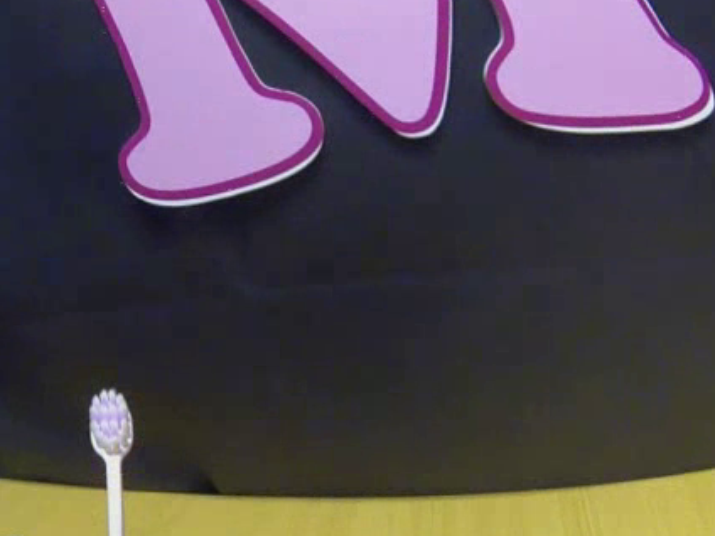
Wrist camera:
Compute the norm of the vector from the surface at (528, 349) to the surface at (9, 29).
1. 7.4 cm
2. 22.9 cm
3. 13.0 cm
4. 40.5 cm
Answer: 4
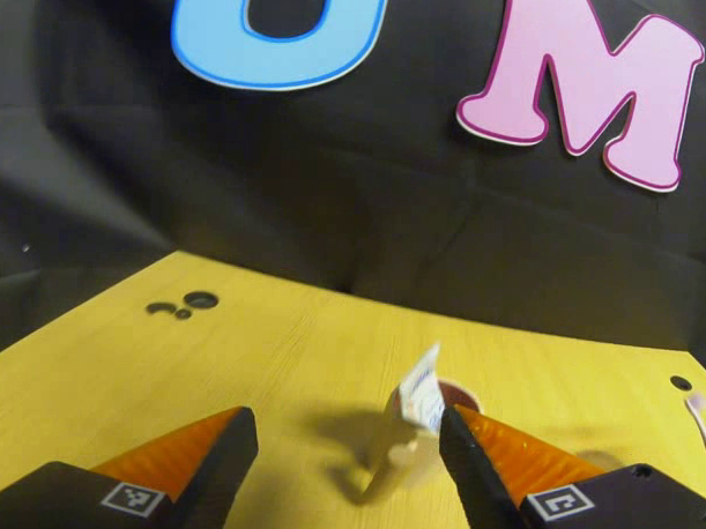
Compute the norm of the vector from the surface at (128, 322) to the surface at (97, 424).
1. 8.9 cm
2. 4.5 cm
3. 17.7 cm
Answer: 3
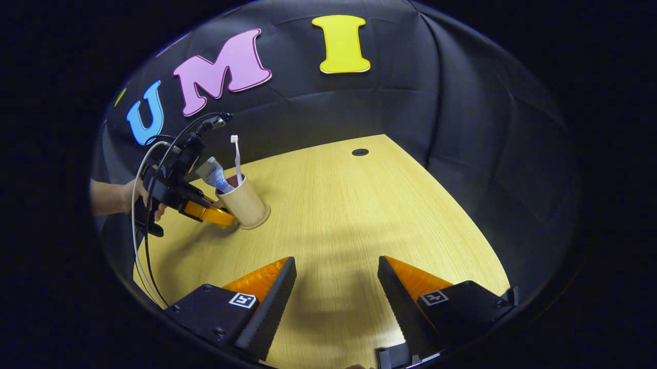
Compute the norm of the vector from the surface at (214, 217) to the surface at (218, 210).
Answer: 1.9 cm
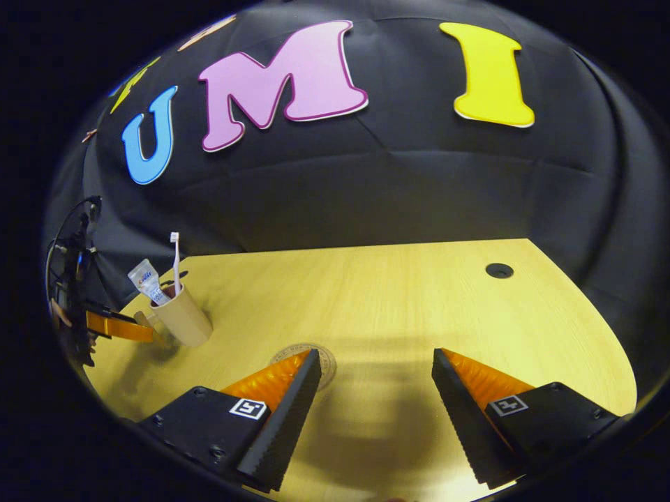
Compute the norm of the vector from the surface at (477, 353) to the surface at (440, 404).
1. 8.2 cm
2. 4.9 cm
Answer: 1
